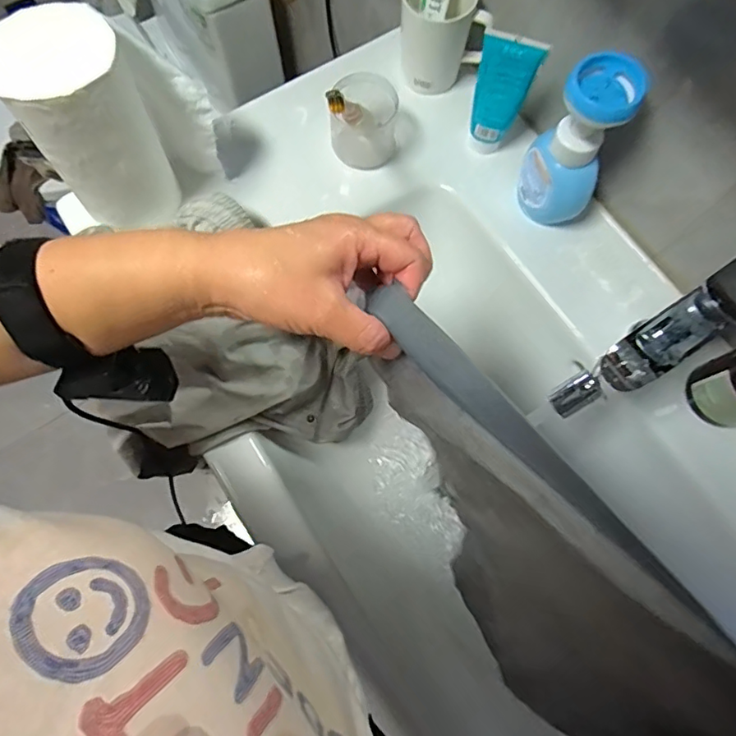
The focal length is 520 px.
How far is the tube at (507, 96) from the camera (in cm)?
56.3
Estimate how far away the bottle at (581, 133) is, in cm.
51.4
